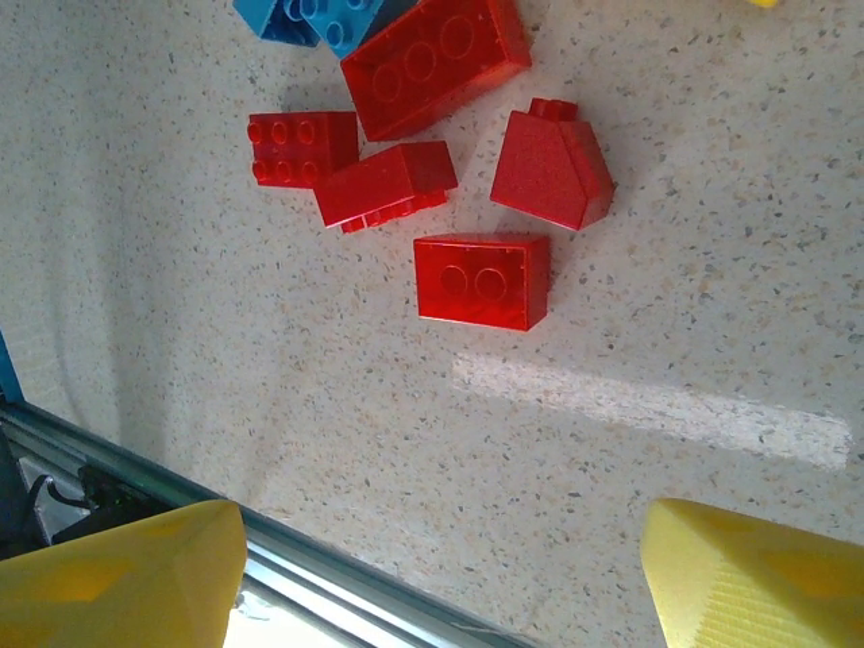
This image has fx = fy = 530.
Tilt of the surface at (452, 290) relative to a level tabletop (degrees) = 6
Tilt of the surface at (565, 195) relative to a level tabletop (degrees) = 3
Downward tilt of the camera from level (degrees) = 52
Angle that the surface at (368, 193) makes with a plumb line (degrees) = 88
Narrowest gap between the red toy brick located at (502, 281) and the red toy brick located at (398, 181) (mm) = 10
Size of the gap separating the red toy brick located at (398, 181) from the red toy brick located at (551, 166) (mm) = 30
